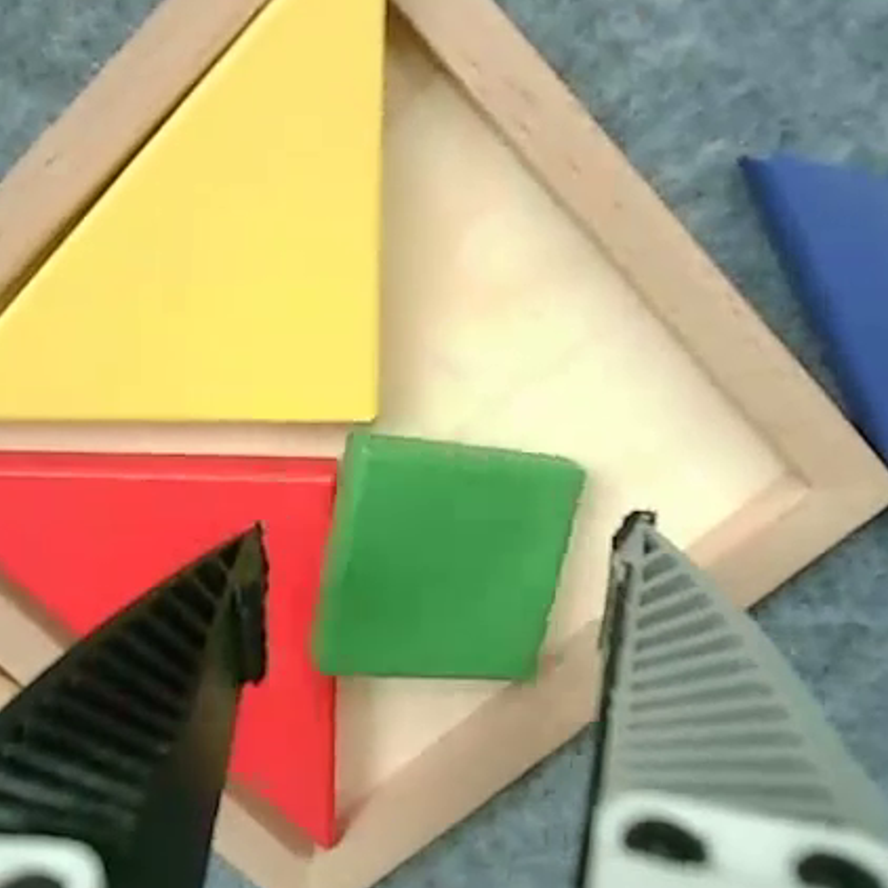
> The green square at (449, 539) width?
It measures about 0.035 meters.
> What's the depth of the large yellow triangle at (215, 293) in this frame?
Maybe 0.135 meters.
